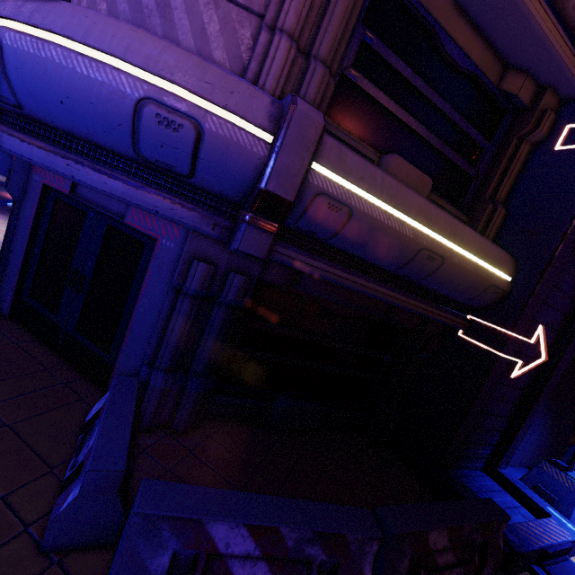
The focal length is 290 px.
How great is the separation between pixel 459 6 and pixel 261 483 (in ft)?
25.7

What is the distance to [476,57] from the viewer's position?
16.0 feet

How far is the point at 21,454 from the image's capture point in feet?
10.5

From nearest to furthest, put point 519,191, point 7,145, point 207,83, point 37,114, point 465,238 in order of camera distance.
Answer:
point 207,83 → point 37,114 → point 7,145 → point 465,238 → point 519,191

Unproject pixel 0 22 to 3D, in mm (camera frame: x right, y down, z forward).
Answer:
(-2902, -2675, 2906)

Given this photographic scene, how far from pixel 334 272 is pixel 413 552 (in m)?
3.47

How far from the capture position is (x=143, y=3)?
11.4 ft

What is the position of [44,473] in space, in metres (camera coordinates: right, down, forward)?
(-2.64, 2.02, 3.13)

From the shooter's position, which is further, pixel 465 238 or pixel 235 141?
pixel 465 238

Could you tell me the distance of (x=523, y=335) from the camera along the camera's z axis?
5.20 m

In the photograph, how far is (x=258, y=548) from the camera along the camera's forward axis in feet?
8.69

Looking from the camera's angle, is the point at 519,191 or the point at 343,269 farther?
the point at 519,191

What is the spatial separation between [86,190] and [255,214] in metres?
3.37

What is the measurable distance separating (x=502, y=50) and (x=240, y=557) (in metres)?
8.05

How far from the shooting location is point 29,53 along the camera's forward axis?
8.96ft

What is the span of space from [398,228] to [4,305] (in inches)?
280

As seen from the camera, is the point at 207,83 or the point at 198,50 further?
the point at 198,50

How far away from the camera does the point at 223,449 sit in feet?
14.5

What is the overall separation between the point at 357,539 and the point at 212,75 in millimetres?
4861

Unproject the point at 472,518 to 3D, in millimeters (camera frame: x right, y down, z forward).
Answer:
(2442, 3060, 3803)

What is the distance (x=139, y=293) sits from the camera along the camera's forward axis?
13.9ft

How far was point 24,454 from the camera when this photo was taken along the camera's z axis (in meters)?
3.23

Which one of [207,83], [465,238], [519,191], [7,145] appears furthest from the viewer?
[519,191]
